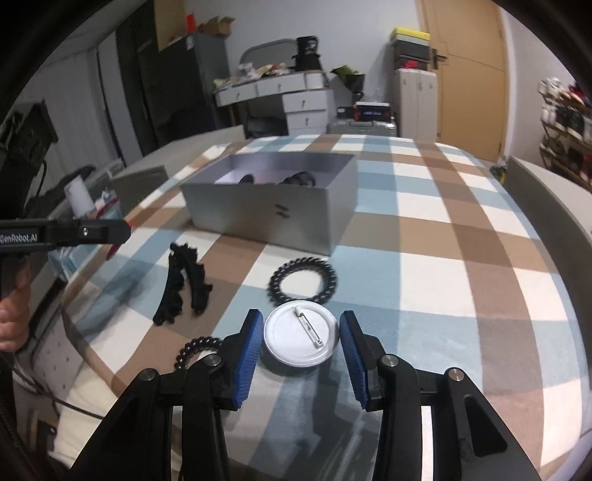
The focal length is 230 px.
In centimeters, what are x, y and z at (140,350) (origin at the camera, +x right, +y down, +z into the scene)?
(-13.3, 7.7, 14.1)

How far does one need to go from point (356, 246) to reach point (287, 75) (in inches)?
68.38

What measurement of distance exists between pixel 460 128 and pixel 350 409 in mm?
2405

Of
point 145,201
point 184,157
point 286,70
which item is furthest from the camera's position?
point 286,70

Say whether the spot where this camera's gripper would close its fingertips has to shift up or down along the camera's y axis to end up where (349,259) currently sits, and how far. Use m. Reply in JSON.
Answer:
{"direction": "up", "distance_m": 0.035}

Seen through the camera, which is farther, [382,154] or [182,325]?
[382,154]

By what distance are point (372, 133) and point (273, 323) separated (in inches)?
58.65

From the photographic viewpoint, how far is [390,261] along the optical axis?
0.19 meters

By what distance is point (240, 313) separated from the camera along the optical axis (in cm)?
16.5

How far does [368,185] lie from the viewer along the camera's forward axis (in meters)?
0.30

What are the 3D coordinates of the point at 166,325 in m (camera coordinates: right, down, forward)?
(-0.113, 0.057, 0.160)

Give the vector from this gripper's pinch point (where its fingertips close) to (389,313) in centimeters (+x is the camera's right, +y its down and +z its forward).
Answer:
(6.0, 0.3, 1.9)

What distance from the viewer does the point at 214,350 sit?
5.60 inches

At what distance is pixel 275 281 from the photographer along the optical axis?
17.6 cm

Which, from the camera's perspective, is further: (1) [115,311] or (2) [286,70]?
(2) [286,70]

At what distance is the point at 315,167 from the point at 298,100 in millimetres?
1617

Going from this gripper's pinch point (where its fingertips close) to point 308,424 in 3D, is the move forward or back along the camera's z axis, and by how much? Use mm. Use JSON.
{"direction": "back", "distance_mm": 29}

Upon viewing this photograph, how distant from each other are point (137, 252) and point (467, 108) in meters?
2.46

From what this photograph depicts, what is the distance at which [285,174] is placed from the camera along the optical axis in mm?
273

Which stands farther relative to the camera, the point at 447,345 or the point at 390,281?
the point at 390,281

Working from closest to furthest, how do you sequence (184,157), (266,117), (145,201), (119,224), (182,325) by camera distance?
(119,224) → (182,325) → (145,201) → (184,157) → (266,117)

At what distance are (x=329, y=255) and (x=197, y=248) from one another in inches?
5.75

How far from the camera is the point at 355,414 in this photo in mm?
101

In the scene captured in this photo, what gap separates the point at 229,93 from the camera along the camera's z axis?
149.2 centimetres

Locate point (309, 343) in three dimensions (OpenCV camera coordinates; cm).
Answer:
(0.4, 4.6, 11.6)

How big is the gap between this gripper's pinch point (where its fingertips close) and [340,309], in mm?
39

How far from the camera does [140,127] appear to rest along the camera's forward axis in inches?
74.43
